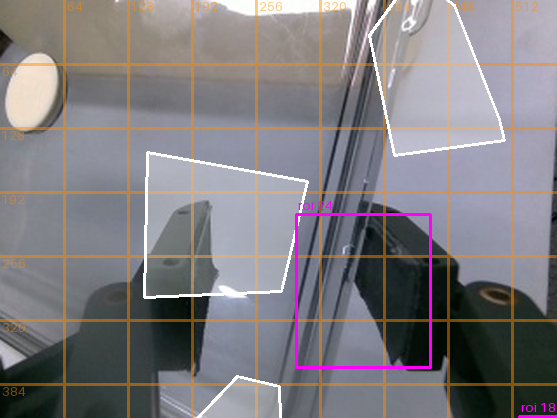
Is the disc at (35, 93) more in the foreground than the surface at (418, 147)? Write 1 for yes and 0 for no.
0
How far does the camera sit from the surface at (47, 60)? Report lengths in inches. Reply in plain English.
Approximately 9.8 inches.
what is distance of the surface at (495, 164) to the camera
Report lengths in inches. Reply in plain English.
6.3 inches, roughly.
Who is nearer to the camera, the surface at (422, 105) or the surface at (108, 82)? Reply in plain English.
the surface at (422, 105)
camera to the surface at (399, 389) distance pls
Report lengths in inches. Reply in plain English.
Close to 5.3 inches.
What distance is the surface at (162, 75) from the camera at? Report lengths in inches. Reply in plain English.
It's about 9.4 inches away.
